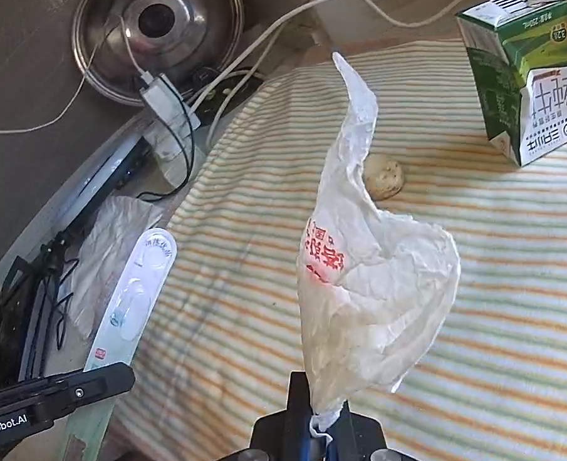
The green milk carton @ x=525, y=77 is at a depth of 0.177 m.
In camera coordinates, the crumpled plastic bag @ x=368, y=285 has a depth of 0.085 m.
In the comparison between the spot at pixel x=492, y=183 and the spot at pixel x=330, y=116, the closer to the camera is the spot at pixel x=492, y=183.
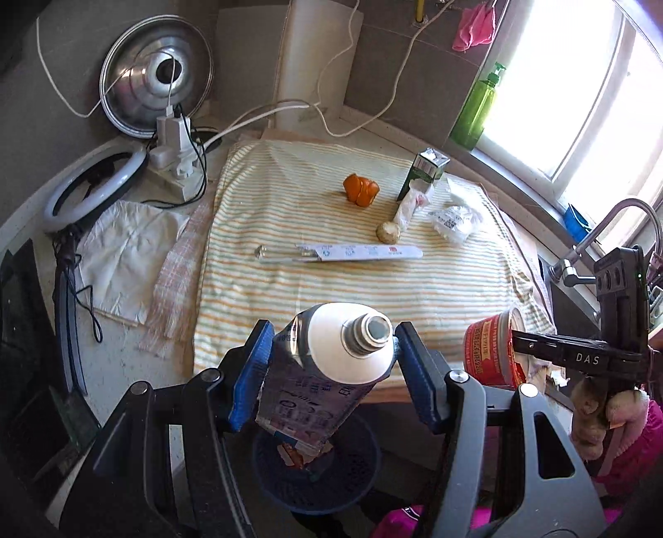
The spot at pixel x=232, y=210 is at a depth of 0.340 m.
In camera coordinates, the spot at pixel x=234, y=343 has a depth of 0.235 m.
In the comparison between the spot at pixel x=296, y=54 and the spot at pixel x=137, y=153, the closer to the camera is the spot at pixel x=137, y=153.
